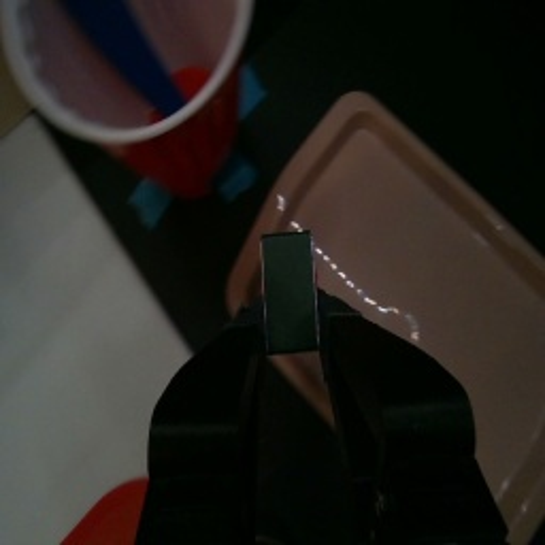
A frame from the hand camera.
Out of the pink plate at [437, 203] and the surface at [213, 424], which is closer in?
The surface at [213, 424]
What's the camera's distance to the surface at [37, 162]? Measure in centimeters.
23.1 cm
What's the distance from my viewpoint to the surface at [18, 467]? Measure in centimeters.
20.7 cm
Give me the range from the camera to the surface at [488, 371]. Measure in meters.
0.225 m
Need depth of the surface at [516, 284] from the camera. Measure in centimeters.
23.1 cm
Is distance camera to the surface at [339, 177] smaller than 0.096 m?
No
